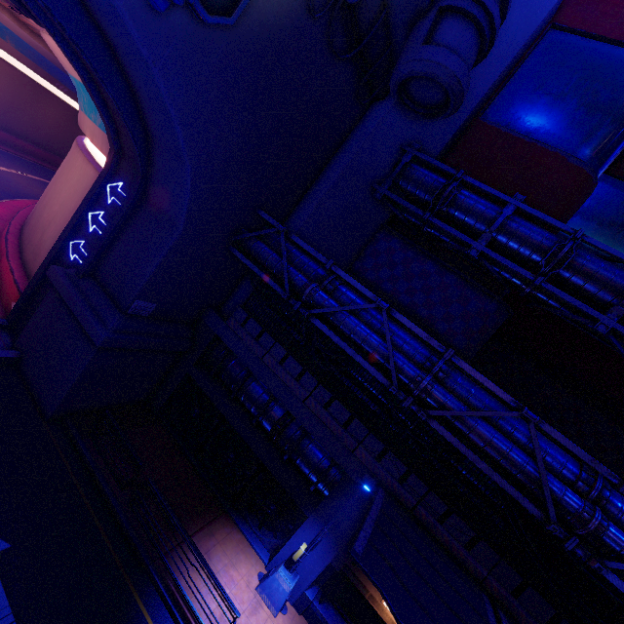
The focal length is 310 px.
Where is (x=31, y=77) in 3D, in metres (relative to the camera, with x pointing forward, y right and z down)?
(33.41, -30.01, -25.11)

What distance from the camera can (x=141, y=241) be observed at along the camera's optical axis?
1156 centimetres

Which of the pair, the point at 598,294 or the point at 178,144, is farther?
the point at 598,294

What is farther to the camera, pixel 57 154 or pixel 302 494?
pixel 57 154

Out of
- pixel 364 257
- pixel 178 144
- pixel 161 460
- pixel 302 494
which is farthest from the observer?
pixel 364 257

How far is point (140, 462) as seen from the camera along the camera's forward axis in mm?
10656

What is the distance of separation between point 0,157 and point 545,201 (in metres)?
45.6

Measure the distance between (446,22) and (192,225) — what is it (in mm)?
10491

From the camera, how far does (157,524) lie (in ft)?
33.0

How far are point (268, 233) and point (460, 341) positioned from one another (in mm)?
9569

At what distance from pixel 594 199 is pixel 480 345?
14.9 m

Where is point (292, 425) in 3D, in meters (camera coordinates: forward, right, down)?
(12.73, -0.78, 4.63)

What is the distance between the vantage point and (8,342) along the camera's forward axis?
12797 millimetres

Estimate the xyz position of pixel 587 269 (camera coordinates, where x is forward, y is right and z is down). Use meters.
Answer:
(11.54, 10.19, -1.57)

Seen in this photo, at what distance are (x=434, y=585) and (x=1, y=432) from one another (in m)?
13.5

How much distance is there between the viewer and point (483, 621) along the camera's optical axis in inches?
308

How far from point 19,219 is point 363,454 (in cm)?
2430

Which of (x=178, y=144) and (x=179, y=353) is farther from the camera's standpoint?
(x=179, y=353)

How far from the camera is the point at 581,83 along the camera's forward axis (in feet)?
47.3

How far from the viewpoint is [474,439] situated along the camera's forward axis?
9016 mm

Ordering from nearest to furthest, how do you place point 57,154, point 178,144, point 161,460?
1. point 178,144
2. point 161,460
3. point 57,154

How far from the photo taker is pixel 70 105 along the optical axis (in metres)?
38.1

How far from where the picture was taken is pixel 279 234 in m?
13.9
